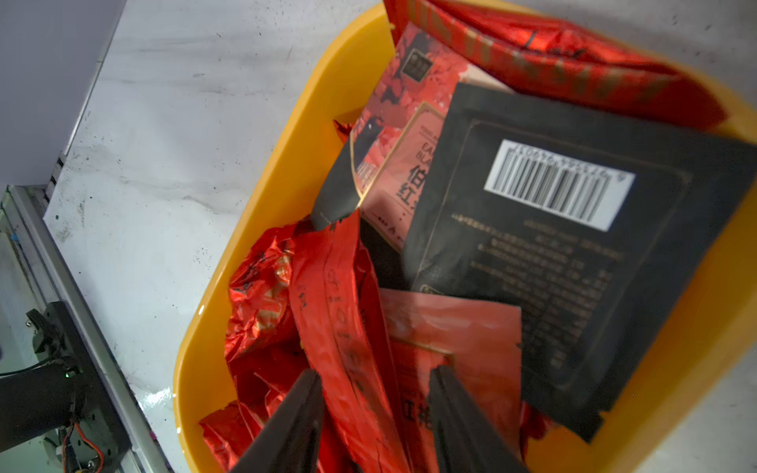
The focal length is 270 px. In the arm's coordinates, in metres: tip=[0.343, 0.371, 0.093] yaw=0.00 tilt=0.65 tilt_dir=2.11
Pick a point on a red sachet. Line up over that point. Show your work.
Red sachet: pixel (340, 311)
Spot straight below the gripper: (375, 382)
Offset right in the picture ≈ -0.012 m
Offset up in the picture ≈ 0.023 m
Picture right, in the arm's axes = (cos(yaw), sin(yaw)) = (cos(0.00), sin(0.00)) = (1.000, 0.000)
Picture up, in the arm's axes = (-sin(yaw), cos(yaw)) = (0.000, 1.000)
Move = offset right · picture right + offset up · picture up = -0.012 · (1.000, 0.000) + 0.023 · (0.000, 1.000) = (-0.012, 0.023) m
New position = tip + move = (0.343, 0.371) + (-0.012, 0.023) = (0.331, 0.394) m
Distance to move = √((-0.012)² + 0.023²) = 0.026 m
Lined up already (within 0.02 m)? 0.026 ≥ 0.02, so no
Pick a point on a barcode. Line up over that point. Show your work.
Barcode: pixel (559, 190)
Spot straight below the gripper: (375, 382)
Offset right in the picture ≈ 0.058 m
Offset up in the picture ≈ 0.061 m
Picture right, in the arm's axes = (cos(yaw), sin(yaw)) = (cos(0.00), sin(0.00)) = (1.000, 0.000)
Picture up, in the arm's axes = (-sin(yaw), cos(yaw)) = (0.000, 1.000)
Move = offset right · picture right + offset up · picture up = 0.058 · (1.000, 0.000) + 0.061 · (0.000, 1.000) = (0.058, 0.061) m
New position = tip + move = (0.343, 0.371) + (0.058, 0.061) = (0.401, 0.432) m
Distance to move = √(0.058² + 0.061²) = 0.084 m
Lined up already (within 0.02 m)? 0.084 ≥ 0.02, so no
